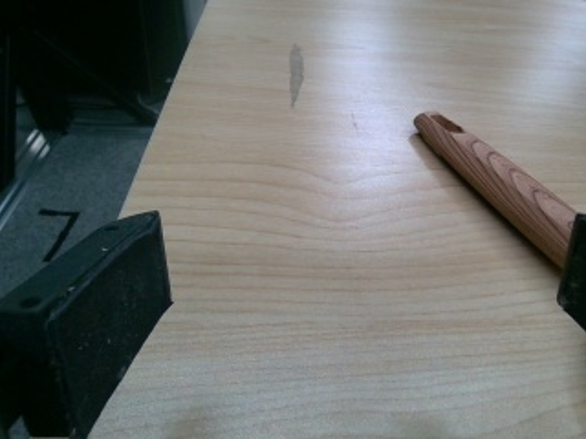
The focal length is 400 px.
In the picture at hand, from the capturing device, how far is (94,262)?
0.225ft

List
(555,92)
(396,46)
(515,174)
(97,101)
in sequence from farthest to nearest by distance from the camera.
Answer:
1. (97,101)
2. (396,46)
3. (555,92)
4. (515,174)

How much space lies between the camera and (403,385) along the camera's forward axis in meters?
0.119

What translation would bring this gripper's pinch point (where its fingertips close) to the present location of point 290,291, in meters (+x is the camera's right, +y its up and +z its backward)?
(-0.019, -0.024, -0.031)

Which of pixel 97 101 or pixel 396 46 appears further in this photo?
pixel 97 101

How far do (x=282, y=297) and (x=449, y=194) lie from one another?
96 millimetres

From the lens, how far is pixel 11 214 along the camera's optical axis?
3.362 ft

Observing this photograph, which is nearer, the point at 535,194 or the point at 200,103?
the point at 535,194

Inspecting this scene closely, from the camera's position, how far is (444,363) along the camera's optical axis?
0.124 metres

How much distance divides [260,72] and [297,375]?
0.200 m

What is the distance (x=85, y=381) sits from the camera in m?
0.063

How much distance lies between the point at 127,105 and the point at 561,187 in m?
1.306

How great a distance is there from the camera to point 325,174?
7.41 inches

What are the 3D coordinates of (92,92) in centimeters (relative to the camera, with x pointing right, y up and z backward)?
(-62.9, 40.1, -129.5)

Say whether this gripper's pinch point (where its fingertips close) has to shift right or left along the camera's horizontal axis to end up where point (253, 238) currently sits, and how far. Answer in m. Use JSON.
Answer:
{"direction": "left", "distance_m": 0.033}

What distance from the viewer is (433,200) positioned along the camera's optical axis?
0.178 metres

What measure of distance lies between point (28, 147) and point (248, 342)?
1311 millimetres

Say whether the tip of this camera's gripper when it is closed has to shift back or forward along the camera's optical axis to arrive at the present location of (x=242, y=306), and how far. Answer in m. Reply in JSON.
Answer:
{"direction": "forward", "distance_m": 0.026}

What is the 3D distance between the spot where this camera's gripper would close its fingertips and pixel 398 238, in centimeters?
5.7

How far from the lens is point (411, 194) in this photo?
18.0 cm

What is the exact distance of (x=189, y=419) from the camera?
11.1 cm

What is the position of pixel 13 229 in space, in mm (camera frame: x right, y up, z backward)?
(-662, -24, -990)

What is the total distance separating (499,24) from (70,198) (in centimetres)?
106.0

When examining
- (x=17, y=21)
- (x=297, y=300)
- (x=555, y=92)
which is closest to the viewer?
(x=297, y=300)

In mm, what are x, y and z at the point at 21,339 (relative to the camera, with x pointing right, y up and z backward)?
(-36, -16, -56)

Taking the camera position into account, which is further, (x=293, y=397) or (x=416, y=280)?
(x=416, y=280)

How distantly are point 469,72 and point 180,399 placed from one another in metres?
0.278
